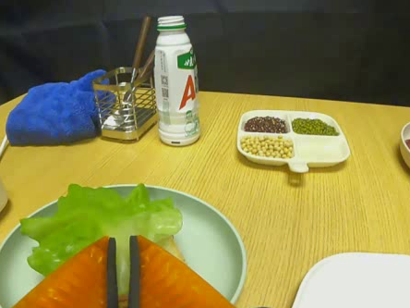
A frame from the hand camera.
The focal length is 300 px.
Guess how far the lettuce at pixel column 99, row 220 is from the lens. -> 16.7 centimeters.
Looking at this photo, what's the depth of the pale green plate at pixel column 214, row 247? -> 24.6 centimeters.
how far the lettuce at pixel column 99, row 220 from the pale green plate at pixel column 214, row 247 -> 11.5 centimeters.
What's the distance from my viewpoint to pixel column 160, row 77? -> 38.7 centimeters.
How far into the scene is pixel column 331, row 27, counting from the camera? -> 50.3 centimeters.
